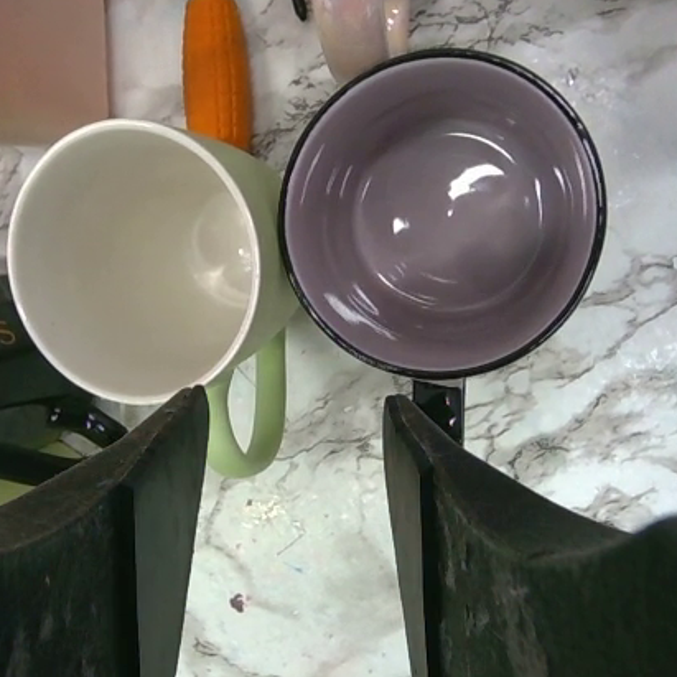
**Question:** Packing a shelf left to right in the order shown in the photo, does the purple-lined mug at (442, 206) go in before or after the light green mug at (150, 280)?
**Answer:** After.

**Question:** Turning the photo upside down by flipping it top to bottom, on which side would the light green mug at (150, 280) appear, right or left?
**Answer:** Left.

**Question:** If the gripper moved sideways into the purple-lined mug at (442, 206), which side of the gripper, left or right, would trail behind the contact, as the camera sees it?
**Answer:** Left.

